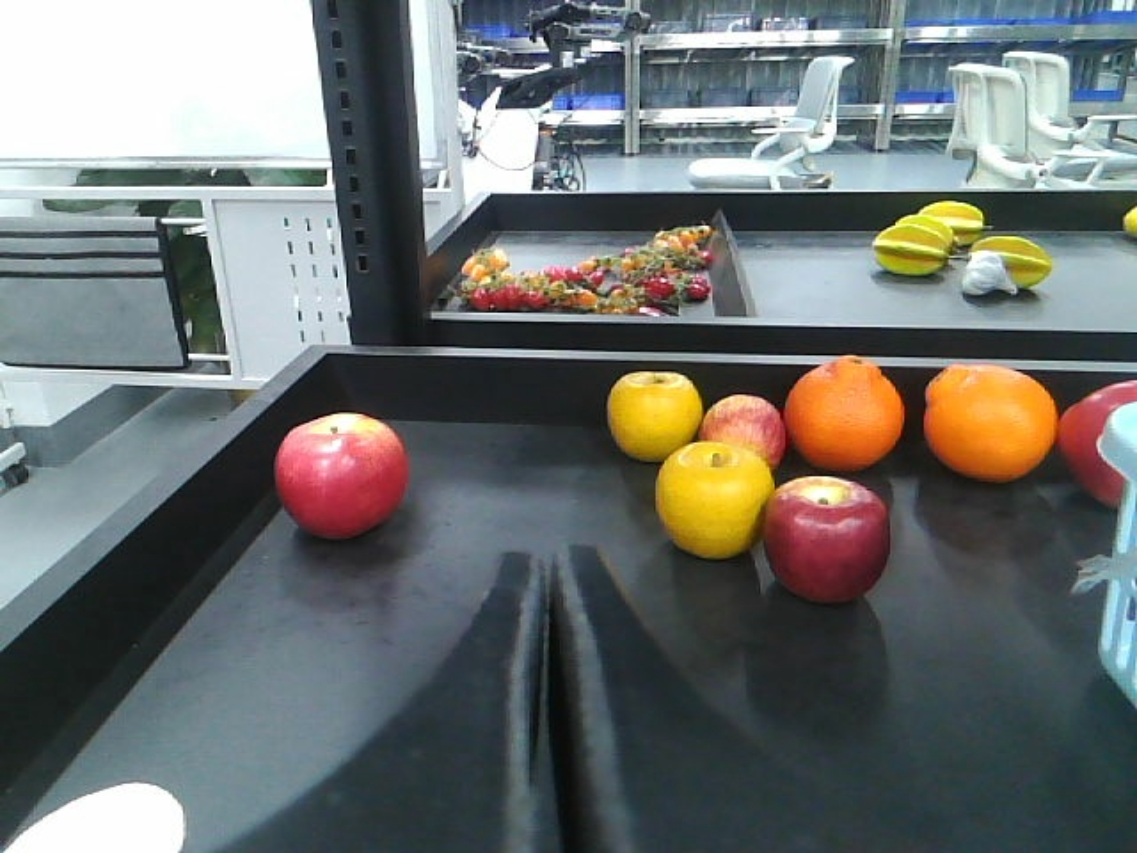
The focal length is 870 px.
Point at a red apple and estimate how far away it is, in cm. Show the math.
Position in the image: (743, 418)
Opposite edges: (710, 410), (786, 440)
Apparent span = sqrt((786 - 710)**2 + (440 - 410)**2) = 82 px
True span ~ 6.6 cm
Depth = focal length * true span / apparent span = 870 * 6.6 / 82 = 70.0 cm
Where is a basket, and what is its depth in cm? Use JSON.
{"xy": [1120, 439], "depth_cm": 44.9}
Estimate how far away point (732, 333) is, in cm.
90.2
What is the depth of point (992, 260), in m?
1.167
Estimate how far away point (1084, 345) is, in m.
0.857
